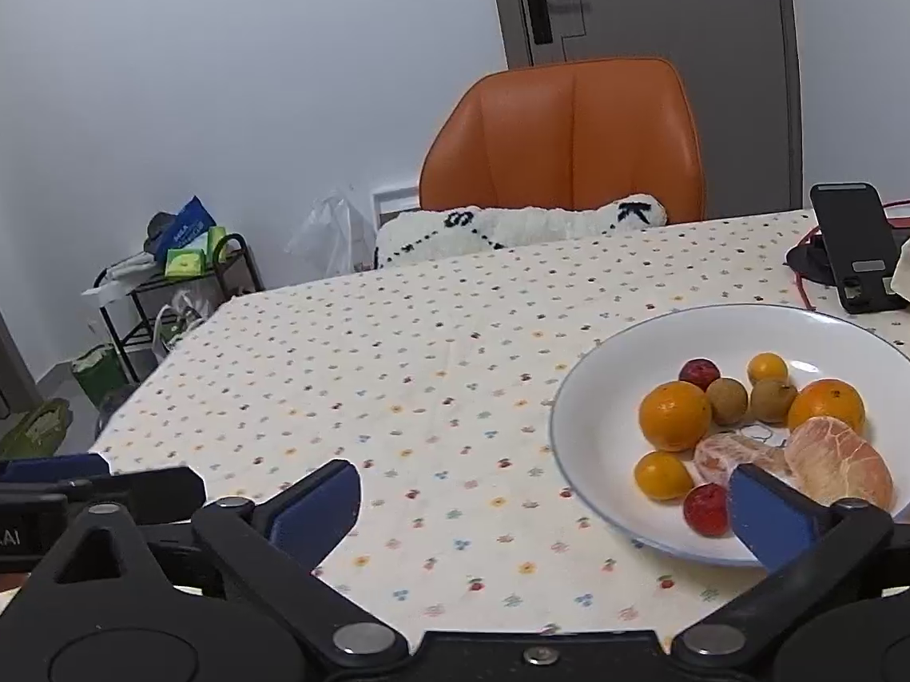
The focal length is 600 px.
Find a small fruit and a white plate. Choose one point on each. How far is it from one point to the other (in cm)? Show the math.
Small fruit: at (672, 411), depth ≈ 29.9 cm
White plate: at (596, 440), depth ≈ 31.3 cm
Difference across the image ≈ 4.1 cm
Depth difference = 31.3 − 29.9 = 1.4 cm
Distance = √(difference across the image² + depth difference²) = √(4.1² + 1.4²) = 4.3 cm
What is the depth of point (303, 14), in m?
1.540
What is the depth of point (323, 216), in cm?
160.7
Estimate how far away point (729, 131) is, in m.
1.724
